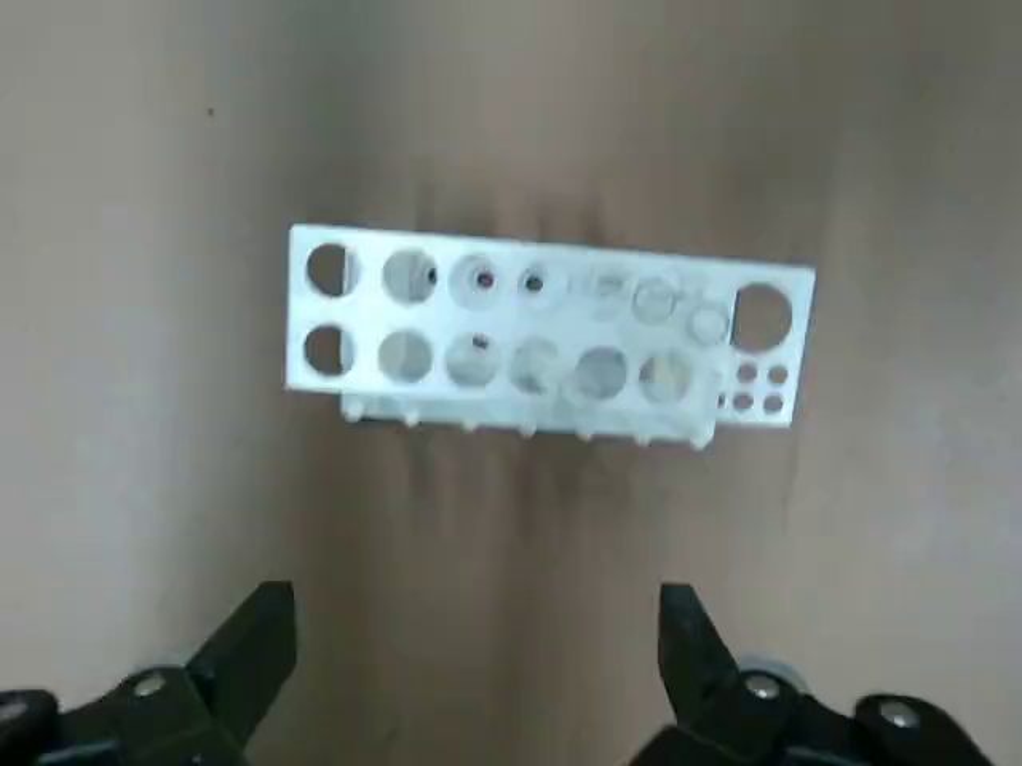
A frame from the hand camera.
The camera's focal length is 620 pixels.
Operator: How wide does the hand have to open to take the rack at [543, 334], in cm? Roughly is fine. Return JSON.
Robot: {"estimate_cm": 8}
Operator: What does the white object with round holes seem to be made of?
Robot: White plastic
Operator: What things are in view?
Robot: A white rack with round holes on a brownish surface, and two black gripper fingers.
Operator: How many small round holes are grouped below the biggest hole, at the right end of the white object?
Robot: There are five small holes visible, one of them partly hidden.
